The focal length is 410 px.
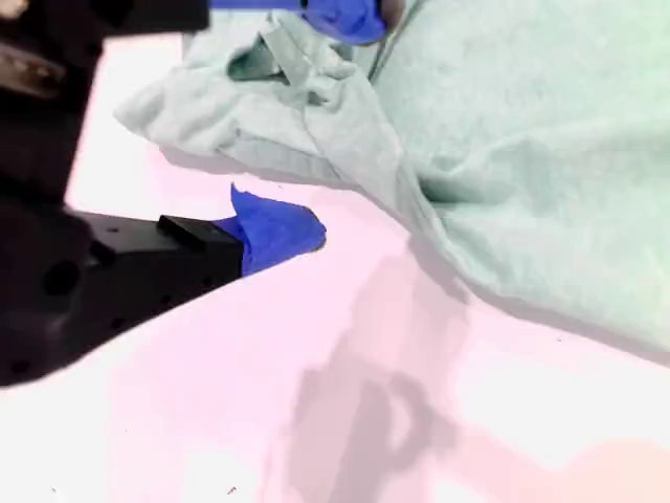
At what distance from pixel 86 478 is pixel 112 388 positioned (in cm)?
5.4

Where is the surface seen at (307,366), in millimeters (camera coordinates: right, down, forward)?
(-12, 43, 162)

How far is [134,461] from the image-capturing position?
21.7 cm

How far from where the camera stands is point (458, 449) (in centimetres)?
12.1

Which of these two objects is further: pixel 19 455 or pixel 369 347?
pixel 19 455

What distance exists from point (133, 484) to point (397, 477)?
15.8 cm

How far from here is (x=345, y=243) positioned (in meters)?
0.164

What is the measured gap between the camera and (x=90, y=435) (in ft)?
0.823

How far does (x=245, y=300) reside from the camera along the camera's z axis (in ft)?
0.634

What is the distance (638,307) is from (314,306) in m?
0.107

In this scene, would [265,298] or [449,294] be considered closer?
[449,294]

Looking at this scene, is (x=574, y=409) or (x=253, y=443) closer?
(x=574, y=409)

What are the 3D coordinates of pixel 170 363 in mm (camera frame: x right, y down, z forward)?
(-89, 56, 218)

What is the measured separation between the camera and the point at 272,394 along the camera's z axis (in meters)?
0.169

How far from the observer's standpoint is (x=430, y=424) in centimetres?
12.7

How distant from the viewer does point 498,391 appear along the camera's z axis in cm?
11.8

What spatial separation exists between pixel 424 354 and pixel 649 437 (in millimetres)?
60

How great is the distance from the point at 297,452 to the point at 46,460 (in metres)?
0.228

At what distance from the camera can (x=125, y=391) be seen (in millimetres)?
239

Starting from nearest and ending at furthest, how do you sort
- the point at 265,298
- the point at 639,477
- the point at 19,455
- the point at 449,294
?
the point at 639,477, the point at 449,294, the point at 265,298, the point at 19,455

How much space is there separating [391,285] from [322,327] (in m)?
0.033

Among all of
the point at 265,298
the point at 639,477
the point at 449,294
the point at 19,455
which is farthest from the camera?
the point at 19,455

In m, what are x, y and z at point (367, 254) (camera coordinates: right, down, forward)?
(0.011, -0.001, 0.157)
